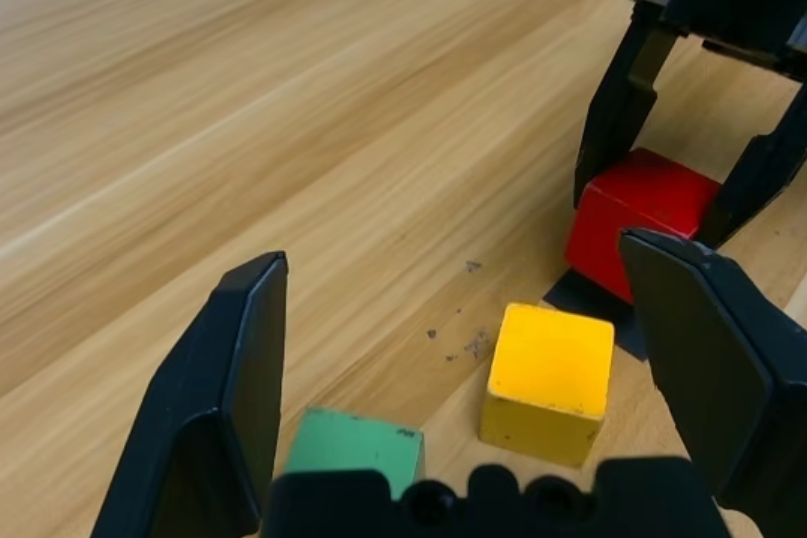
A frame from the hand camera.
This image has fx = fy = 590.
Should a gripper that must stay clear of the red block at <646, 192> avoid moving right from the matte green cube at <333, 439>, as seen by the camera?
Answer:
yes
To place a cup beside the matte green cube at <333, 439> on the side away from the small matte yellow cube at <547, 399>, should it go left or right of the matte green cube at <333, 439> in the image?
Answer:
left
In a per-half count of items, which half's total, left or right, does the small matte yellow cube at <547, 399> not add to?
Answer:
left
